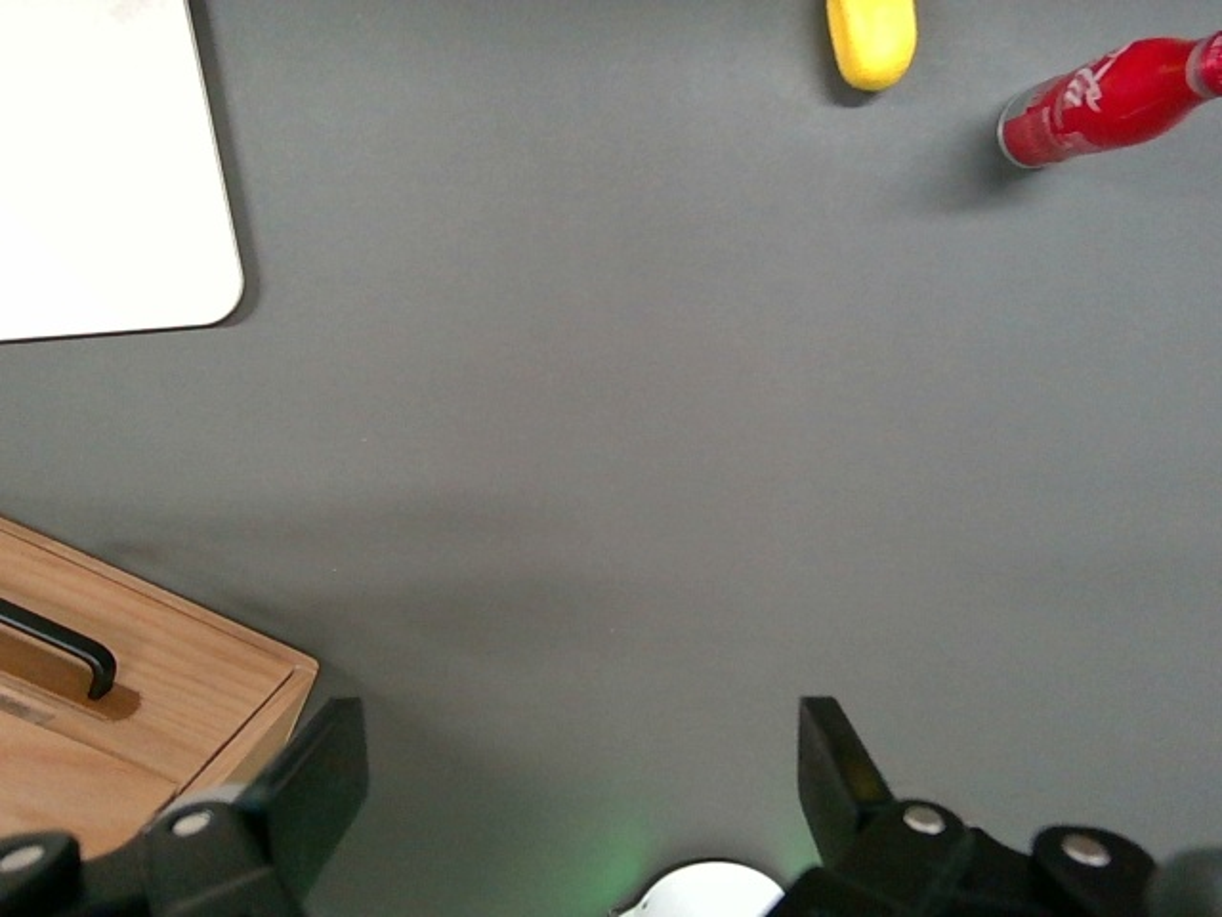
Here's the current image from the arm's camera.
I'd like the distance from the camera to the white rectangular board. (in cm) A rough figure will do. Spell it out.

Fifty-one centimetres.

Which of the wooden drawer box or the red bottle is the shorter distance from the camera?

The red bottle.

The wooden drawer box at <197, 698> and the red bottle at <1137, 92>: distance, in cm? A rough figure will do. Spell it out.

Sixty-seven centimetres.

